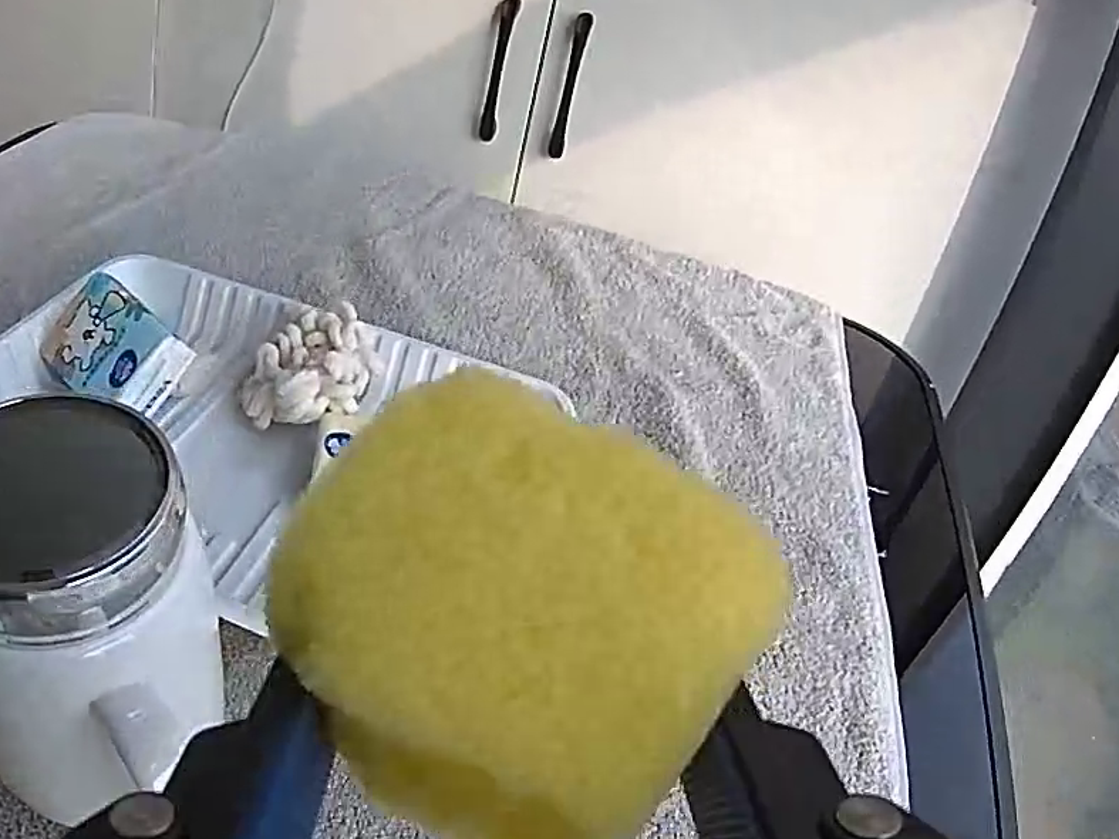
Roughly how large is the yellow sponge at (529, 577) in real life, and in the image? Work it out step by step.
Actual size ≈ 5.9 cm
Edge pixels: (378, 803), (626, 435)
Size in the image = sqrt((626 - 378)^2 + (803 - 435)^2) = 444 px
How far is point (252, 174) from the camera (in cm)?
63.5
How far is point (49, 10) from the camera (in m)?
0.738
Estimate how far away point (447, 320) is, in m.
0.515
